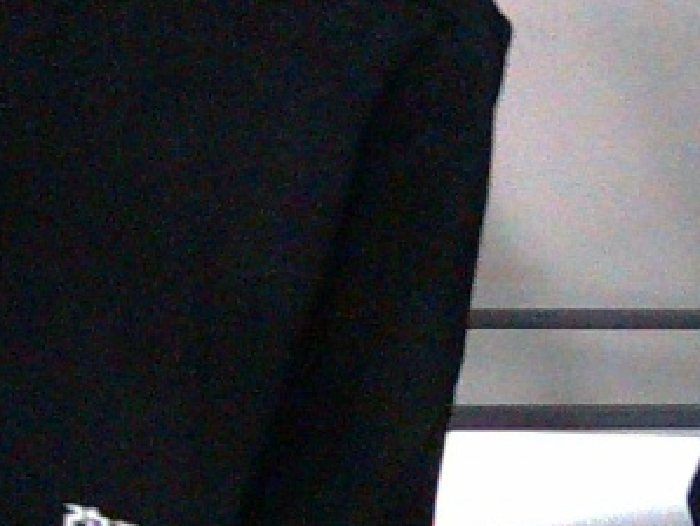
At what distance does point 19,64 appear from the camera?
0.757ft

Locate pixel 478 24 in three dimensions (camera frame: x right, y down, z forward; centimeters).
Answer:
(3.6, -6.8, 27.6)

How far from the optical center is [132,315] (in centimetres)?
27.2

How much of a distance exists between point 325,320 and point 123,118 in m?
0.09

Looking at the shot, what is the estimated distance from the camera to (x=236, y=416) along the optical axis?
298 millimetres

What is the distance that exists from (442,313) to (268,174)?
2.85 inches

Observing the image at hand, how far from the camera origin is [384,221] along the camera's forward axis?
11.17 inches

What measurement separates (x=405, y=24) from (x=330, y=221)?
59 mm

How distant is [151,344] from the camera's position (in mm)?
278

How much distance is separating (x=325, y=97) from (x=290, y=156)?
0.062ft

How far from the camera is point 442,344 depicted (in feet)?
0.98

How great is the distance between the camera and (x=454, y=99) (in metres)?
0.27

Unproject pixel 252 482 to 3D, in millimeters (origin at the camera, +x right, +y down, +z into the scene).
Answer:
(-33, 74, 314)

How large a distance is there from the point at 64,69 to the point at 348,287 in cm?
10.8

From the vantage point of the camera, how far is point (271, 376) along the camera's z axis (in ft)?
0.97

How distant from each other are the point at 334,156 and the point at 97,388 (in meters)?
0.10

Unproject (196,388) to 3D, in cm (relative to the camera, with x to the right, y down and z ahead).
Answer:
(-4.8, 3.9, 29.0)

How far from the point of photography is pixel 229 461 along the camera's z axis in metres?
0.30
